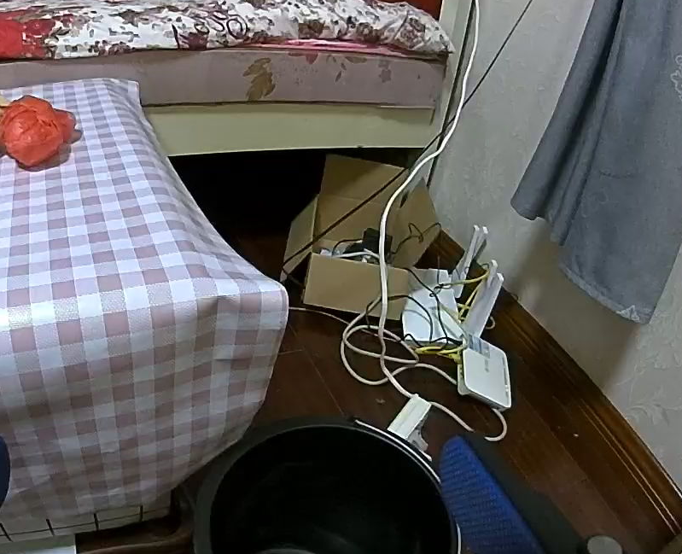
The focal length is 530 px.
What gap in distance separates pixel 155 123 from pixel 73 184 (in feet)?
1.537

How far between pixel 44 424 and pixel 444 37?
0.992m

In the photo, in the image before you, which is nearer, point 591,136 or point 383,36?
point 591,136

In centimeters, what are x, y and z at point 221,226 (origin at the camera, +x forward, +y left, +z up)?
(118.6, 27.4, 11.7)

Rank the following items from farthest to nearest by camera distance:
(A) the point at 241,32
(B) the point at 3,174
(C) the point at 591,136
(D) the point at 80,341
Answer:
(A) the point at 241,32
(C) the point at 591,136
(B) the point at 3,174
(D) the point at 80,341

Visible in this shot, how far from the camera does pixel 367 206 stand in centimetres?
116.7

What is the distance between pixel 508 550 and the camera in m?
0.082

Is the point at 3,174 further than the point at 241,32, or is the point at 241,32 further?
the point at 241,32

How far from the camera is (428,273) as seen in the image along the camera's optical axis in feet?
3.717

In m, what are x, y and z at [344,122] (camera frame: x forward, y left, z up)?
(1.012, -0.014, 0.305)

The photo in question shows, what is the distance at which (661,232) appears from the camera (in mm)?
594

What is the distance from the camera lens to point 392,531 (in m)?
0.521

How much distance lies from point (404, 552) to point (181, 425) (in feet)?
0.970

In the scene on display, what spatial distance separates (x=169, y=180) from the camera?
17.15 inches

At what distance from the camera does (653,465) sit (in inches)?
29.86

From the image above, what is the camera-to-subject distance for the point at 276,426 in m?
0.479

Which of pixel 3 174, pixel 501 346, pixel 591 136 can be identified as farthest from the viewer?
pixel 501 346

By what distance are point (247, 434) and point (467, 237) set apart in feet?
2.740

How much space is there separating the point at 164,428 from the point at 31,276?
0.491ft

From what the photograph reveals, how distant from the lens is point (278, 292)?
1.116 ft

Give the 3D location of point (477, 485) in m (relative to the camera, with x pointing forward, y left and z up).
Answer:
(0.097, -0.029, -0.041)

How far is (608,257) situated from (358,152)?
648 mm

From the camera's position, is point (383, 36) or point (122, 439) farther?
point (383, 36)
